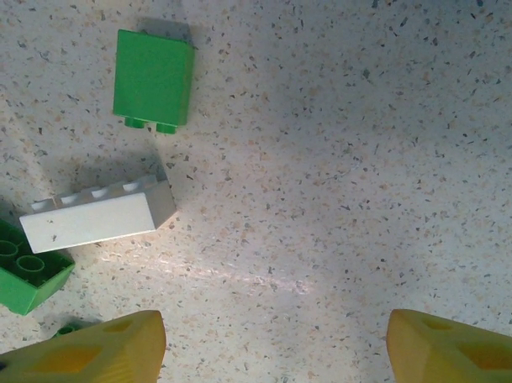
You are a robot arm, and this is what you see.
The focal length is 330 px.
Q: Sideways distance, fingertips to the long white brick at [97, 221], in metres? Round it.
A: Left 0.08 metres
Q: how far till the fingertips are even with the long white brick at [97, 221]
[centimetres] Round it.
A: 6 centimetres
